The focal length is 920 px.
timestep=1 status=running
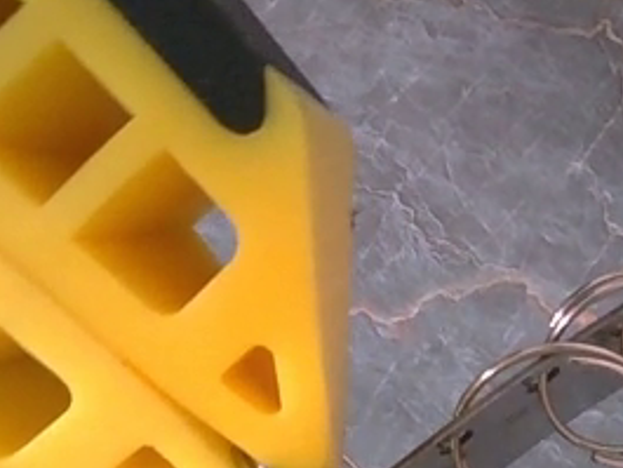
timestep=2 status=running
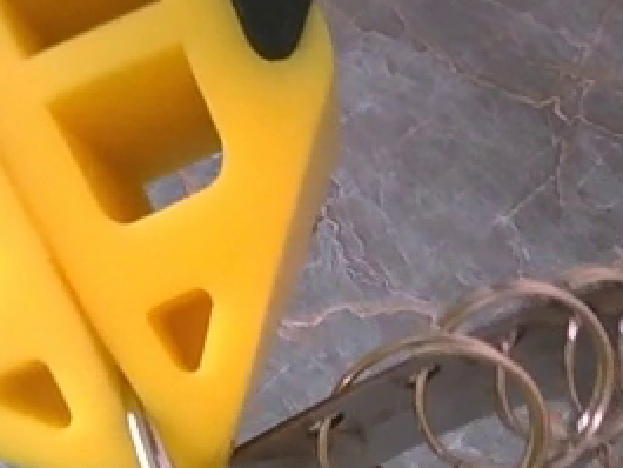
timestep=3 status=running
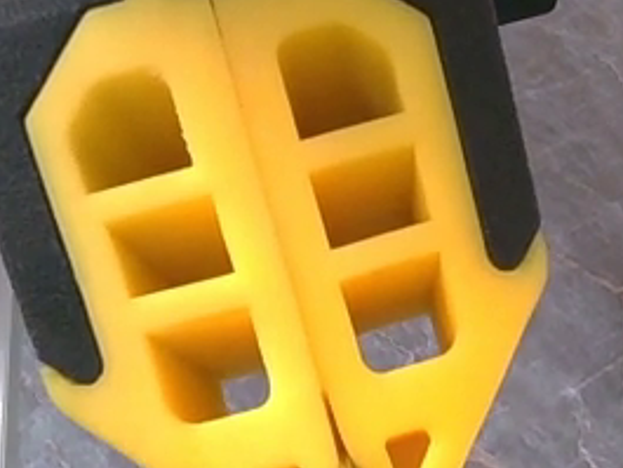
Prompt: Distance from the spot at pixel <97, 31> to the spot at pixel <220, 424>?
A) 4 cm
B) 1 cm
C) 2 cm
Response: A

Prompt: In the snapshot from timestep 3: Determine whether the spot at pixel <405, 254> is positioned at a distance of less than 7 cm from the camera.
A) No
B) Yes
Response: A

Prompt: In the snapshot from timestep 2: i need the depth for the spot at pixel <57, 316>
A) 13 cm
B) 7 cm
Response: B

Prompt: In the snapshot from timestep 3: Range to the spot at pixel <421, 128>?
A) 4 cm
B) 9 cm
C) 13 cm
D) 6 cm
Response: B

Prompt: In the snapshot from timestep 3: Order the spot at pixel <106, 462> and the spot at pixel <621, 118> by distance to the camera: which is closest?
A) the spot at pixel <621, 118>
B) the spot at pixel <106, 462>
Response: B

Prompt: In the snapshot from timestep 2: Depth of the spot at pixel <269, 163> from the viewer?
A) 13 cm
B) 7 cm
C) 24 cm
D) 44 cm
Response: B

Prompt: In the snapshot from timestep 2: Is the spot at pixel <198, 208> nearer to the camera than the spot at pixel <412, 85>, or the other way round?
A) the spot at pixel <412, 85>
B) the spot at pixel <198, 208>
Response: B

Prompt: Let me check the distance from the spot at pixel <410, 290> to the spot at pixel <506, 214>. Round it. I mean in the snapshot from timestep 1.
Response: 4 cm.

